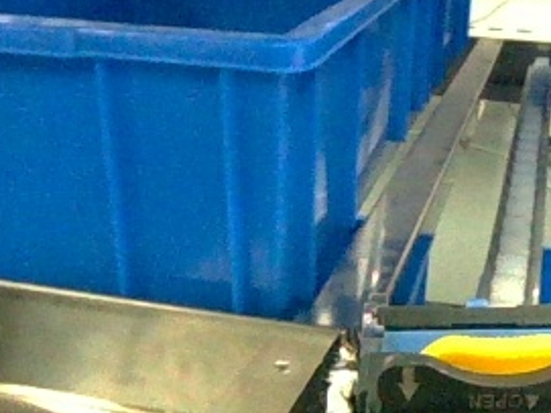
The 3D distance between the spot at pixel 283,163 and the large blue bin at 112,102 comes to 9.1 centimetres.
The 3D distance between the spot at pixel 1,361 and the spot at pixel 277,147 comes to 22.9 centimetres.
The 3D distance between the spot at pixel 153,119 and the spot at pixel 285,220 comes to 8.5 centimetres.
